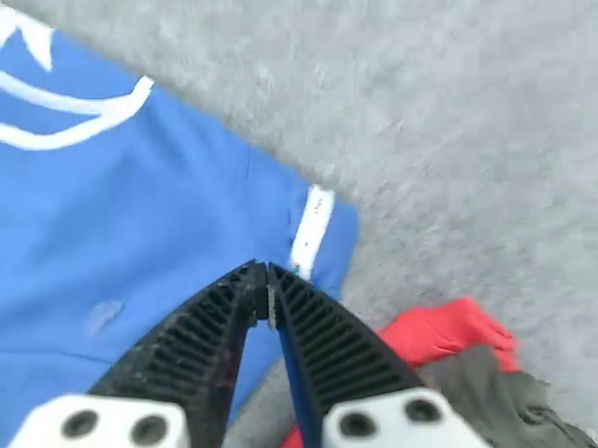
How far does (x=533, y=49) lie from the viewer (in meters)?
0.229

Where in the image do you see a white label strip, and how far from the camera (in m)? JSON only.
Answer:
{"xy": [310, 229], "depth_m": 0.211}

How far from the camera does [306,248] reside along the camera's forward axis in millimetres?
213

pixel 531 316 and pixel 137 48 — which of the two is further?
pixel 531 316

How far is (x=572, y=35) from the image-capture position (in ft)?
0.763

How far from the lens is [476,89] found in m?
0.227

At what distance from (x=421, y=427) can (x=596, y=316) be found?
0.919ft

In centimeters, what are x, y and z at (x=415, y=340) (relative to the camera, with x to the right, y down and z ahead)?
(6.3, 6.2, 21.9)

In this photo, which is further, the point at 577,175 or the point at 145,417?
the point at 577,175

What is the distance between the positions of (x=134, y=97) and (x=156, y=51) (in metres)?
0.022

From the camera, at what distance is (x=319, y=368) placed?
92 mm

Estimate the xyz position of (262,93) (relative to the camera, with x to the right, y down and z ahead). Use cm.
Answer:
(-1.5, -6.0, 20.1)

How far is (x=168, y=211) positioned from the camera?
0.199m

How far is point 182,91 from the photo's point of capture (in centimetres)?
19.2

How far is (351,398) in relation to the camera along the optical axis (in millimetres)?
83

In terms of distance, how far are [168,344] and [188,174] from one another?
0.116 m

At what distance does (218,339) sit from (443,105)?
0.181m

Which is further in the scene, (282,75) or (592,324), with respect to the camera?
(592,324)
